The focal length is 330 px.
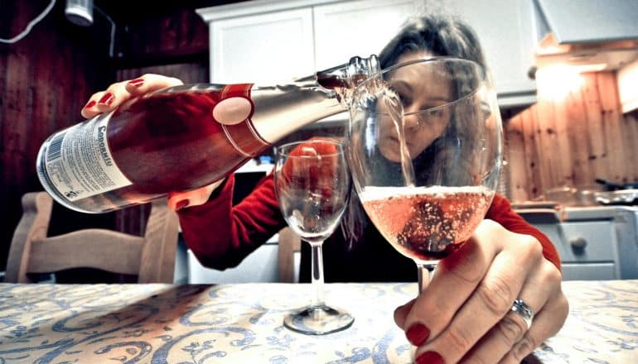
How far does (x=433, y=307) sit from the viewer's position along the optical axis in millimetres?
208

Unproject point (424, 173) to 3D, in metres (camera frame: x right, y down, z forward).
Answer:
(0.07, -0.01, 0.21)

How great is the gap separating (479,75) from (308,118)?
0.26 meters

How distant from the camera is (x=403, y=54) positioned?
72 cm

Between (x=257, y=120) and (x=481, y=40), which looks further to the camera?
(x=481, y=40)

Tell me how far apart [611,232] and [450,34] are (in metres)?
1.07

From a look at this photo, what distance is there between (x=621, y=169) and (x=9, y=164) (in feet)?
9.79

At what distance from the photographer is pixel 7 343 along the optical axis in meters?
0.31

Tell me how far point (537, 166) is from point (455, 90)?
1.96 m

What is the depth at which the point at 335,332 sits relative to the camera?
1.02 ft

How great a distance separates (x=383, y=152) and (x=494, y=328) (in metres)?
0.14

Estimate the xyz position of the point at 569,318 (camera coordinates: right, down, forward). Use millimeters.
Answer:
(246, 134, 329)

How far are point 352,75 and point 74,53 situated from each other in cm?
229

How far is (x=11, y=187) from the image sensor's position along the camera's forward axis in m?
1.52

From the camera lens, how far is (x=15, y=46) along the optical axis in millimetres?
1574

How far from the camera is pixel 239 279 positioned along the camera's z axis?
5.16 ft

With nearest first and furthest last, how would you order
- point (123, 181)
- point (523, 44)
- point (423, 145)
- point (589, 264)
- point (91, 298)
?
point (423, 145) < point (123, 181) < point (91, 298) < point (589, 264) < point (523, 44)

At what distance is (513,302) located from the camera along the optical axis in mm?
220

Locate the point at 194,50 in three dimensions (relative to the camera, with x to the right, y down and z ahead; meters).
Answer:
(-0.82, -0.87, 2.21)

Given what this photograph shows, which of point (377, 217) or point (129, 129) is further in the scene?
point (129, 129)

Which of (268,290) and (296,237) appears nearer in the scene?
(268,290)

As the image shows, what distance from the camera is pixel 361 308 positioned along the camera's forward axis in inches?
15.1

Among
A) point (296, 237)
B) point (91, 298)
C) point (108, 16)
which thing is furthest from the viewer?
point (108, 16)
